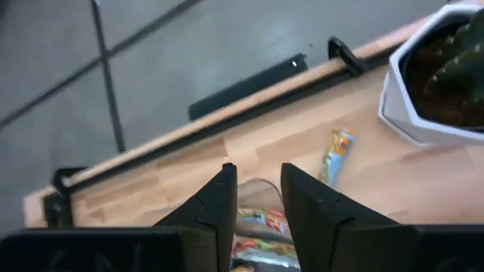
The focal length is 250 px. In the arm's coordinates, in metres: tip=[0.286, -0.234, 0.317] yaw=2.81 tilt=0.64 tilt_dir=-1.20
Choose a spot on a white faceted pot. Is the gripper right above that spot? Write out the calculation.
White faceted pot: at (426, 132)
Going straight down, the gripper lands at: (332, 167)
Error right in the image ≈ 0.106 m
Error up in the image ≈ 0.039 m
Image right, in the arm's axes = (cos(yaw), sin(yaw)) = (cos(2.81), sin(2.81)) = (-0.946, 0.326)
Image up, in the arm's axes = (-sin(yaw), cos(yaw)) = (-0.326, -0.946)
Move = error right × image right + error up × image up = 0.106 × (-0.946, 0.326) + 0.039 × (-0.326, -0.946) = (-0.113, -0.002) m
Goal = tip + move = (0.286, -0.234) + (-0.113, -0.002) = (0.173, -0.236) m
Length of the move = √((-0.113)² + (-0.002)²) = 0.113 m
Lined up (within 0.02 m)? 0.113 ≥ 0.02, so no
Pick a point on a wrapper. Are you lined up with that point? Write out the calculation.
Wrapper: at (342, 134)
Going straight down, the gripper lands at: (332, 167)
Error right in the image ≈ 0.016 m
Error up in the image ≈ 0.050 m
Image right, in the arm's axes = (cos(yaw), sin(yaw)) = (cos(2.81), sin(2.81)) = (-0.946, 0.326)
Image up, in the arm's axes = (-sin(yaw), cos(yaw)) = (-0.326, -0.946)
Move = error right × image right + error up × image up = 0.016 × (-0.946, 0.326) + 0.050 × (-0.326, -0.946) = (-0.031, -0.042) m
Goal = tip + move = (0.286, -0.234) + (-0.031, -0.042) = (0.255, -0.276) m
Length of the move = √((-0.031)² + (-0.042)²) = 0.052 m
Lined up (within 0.02 m)? 0.052 ≥ 0.02, so no
